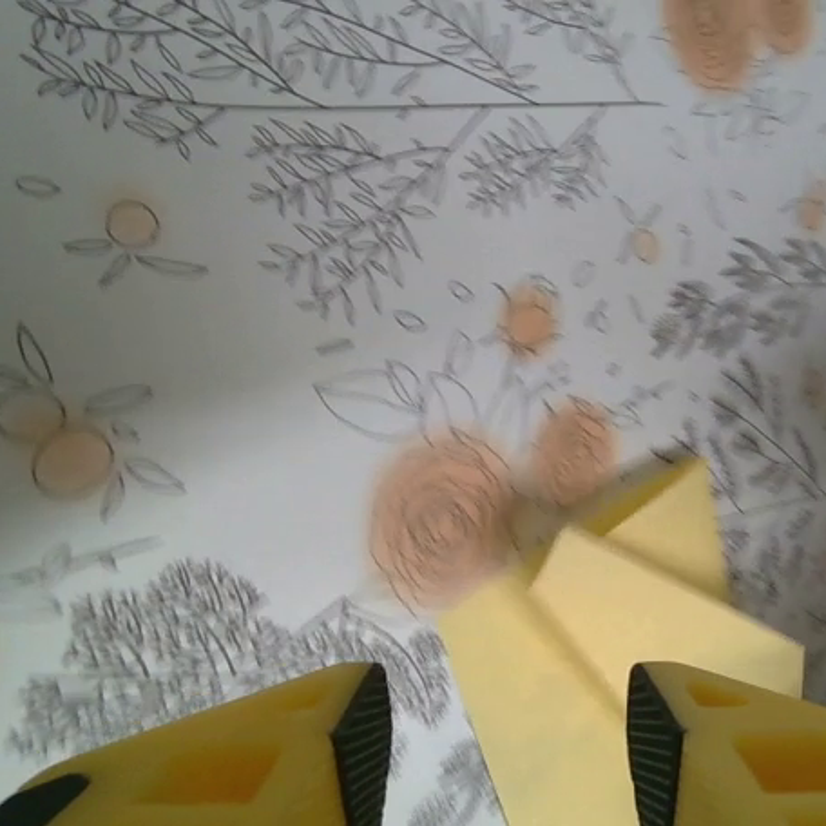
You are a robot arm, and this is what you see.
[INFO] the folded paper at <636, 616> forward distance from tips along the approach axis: 7.9 cm.
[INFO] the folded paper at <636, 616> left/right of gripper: Right.
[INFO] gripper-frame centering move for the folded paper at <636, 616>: 3.6 cm right, then 5.4 cm down.
